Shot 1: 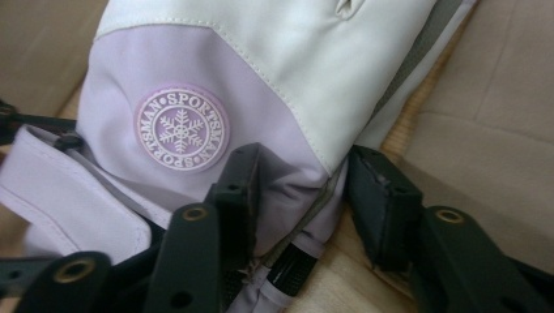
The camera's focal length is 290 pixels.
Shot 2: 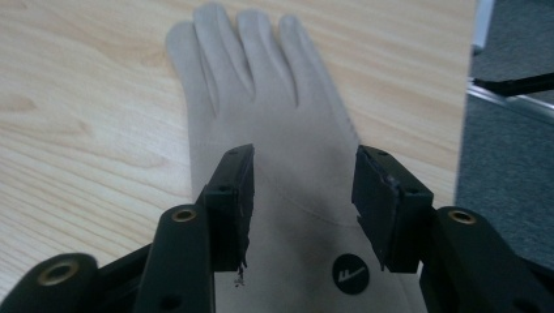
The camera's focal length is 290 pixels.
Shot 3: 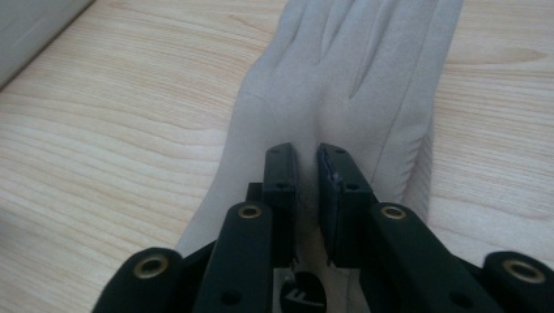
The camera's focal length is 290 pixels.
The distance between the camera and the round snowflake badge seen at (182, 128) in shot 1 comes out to 0.097 meters.
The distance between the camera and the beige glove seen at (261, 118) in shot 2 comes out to 0.143 meters.
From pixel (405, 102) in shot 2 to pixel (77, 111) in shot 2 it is 0.188 meters.
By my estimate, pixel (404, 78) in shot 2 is 0.179 meters from the camera.
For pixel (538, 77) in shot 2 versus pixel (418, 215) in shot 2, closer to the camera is pixel (418, 215) in shot 2.
